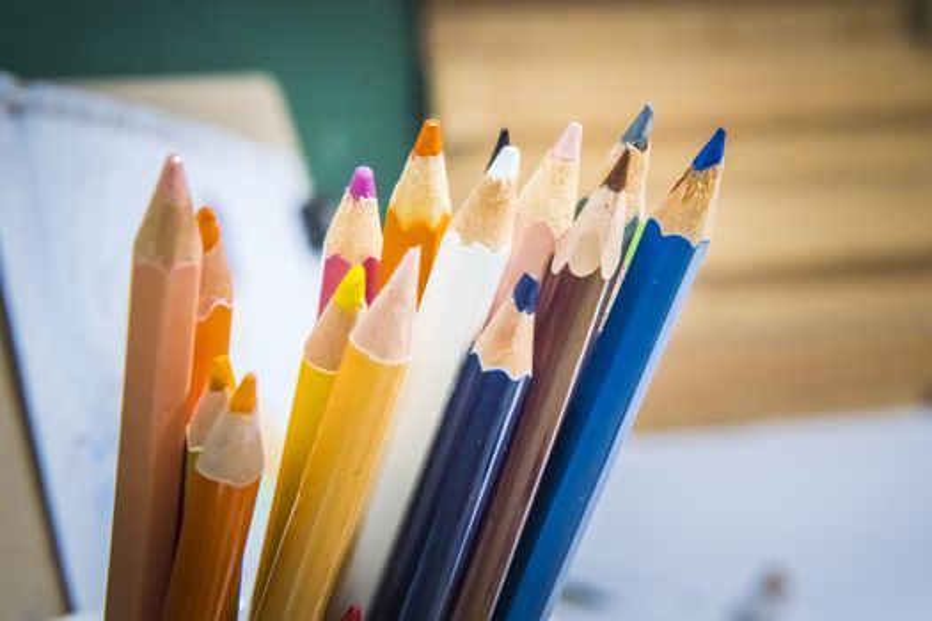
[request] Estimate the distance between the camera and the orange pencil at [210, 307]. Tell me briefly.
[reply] Estimated at 18.6 cm.
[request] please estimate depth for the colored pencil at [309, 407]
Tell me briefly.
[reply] Its depth is about 18.7 cm.
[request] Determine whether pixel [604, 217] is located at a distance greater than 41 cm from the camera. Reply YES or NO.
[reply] NO
